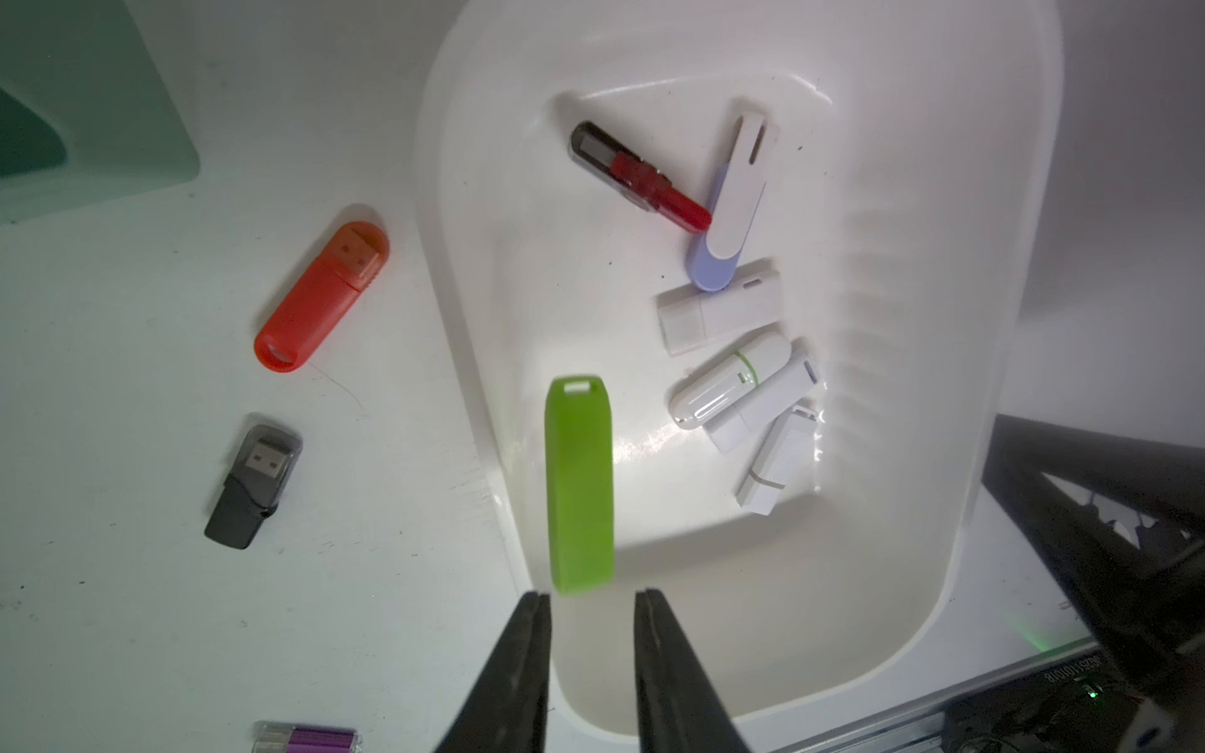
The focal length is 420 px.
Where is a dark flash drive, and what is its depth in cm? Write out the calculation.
Position in the image: (270, 450)
Endpoints: (228, 546), (278, 428)
Span in the image = √((278 - 228)² + (546 - 428)²) = 128 px
Actual span ≈ 5.4 cm
Depth = focal length · actual span / span in the image = 420 · 5.4 / 128 = 17.7 cm
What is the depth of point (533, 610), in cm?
8.5
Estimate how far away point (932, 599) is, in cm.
17.8
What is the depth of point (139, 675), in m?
0.202
